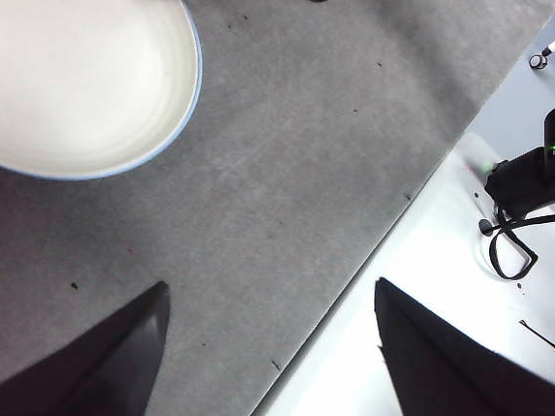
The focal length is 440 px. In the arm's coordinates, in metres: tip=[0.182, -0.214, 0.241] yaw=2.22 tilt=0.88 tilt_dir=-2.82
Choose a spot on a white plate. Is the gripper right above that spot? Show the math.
White plate: pixel (79, 67)
Spot straight below the gripper: (162, 361)
Error right in the image ≈ -0.085 m
Error up in the image ≈ 0.179 m
Image right, in the arm's axes = (cos(yaw), sin(yaw)) = (cos(2.22), sin(2.22)) = (-0.605, 0.797)
Image up, in the arm's axes = (-sin(yaw), cos(yaw)) = (-0.797, -0.605)
Move = error right × image right + error up × image up = -0.085 × (-0.605, 0.797) + 0.179 × (-0.797, -0.605) = (-0.091, -0.176) m
New position = tip + move = (0.182, -0.214) + (-0.091, -0.176) = (0.091, -0.390) m
Distance to move = √((-0.091)² + (-0.176)²) = 0.198 m
Lined up (within 0.02 m)? 0.198 ≥ 0.02, so no
